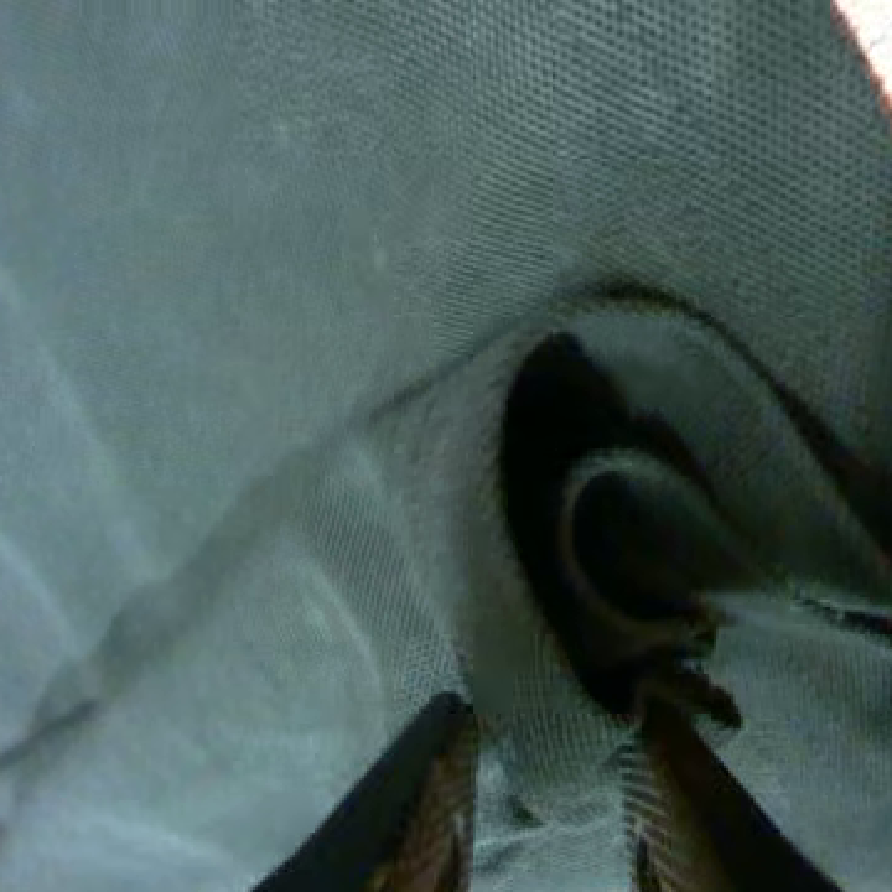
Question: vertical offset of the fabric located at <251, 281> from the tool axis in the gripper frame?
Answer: 47 mm up

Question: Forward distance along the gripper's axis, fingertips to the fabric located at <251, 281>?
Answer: 32 mm

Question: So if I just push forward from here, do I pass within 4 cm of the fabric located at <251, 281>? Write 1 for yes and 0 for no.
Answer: 0

